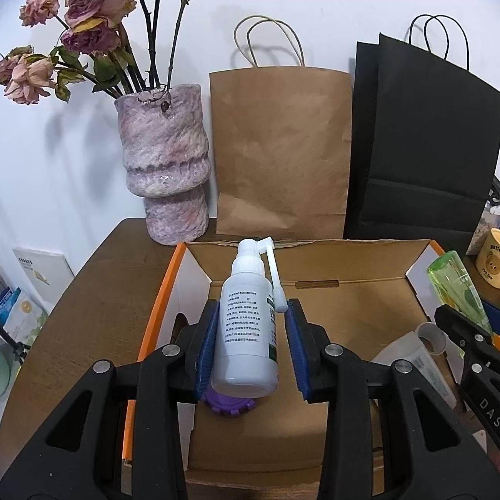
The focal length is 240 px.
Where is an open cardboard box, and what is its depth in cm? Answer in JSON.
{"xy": [350, 265], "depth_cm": 27.9}
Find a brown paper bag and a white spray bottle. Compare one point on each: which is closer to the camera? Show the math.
Brown paper bag: at (280, 154), depth ≈ 31.2 cm
White spray bottle: at (248, 331), depth ≈ 9.5 cm
Compare the depths: 9.5 < 31.2
Answer: white spray bottle
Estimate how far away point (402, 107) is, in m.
0.212
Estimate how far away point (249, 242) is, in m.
0.152
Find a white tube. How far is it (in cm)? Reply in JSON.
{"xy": [419, 358], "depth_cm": 13.3}
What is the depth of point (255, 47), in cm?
27.0
